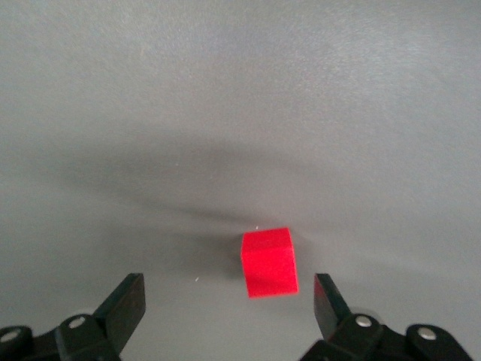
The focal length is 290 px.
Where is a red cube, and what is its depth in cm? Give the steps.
Position in the image: (267, 257)
Endpoints: (264, 230), (272, 296)
Span in pixels = sqrt((272 - 264)**2 + (296 - 230)**2) = 66 px
True span ~ 4.7 cm
Depth = focal length * true span / span in pixels = 290 * 4.7 / 66 = 20.7 cm
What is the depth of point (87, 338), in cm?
9.5
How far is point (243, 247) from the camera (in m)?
0.201
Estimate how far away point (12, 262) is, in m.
0.241
